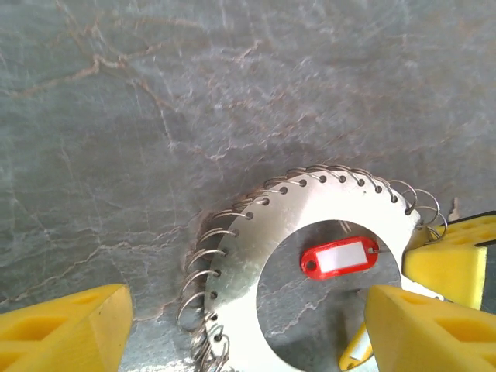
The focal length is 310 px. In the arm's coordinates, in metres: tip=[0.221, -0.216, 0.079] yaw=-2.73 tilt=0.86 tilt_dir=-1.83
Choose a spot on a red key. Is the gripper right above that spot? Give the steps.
Red key: at (345, 256)
Where the gripper would land: (166, 278)
Offset right in the picture ≈ 0.107 m
Offset up in the picture ≈ 0.007 m
Picture right, in the arm's axes = (cos(yaw), sin(yaw)) = (cos(-2.73), sin(-2.73)) = (-0.916, -0.400)
Picture up, in the arm's axes = (-sin(yaw), cos(yaw)) = (0.400, -0.916)
Move = offset right × picture right + offset up × picture up = 0.107 × (-0.916, -0.400) + 0.007 × (0.400, -0.916) = (-0.095, -0.049) m
Target = tip + move = (0.221, -0.216) + (-0.095, -0.049) = (0.126, -0.265) m
Distance to move = √((-0.095)² + (-0.049)²) = 0.107 m
Lined up (within 0.02 m)? 0.107 ≥ 0.02, so no
